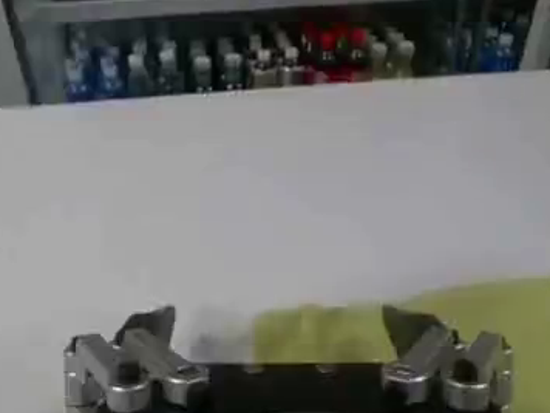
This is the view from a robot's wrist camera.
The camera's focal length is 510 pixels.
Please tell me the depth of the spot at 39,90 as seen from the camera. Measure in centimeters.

105.6

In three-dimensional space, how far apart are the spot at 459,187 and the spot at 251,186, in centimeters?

14.2

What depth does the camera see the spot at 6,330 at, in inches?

9.7

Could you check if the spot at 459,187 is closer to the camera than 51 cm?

yep

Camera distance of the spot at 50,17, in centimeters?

105.4

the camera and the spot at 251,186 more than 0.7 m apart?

nope

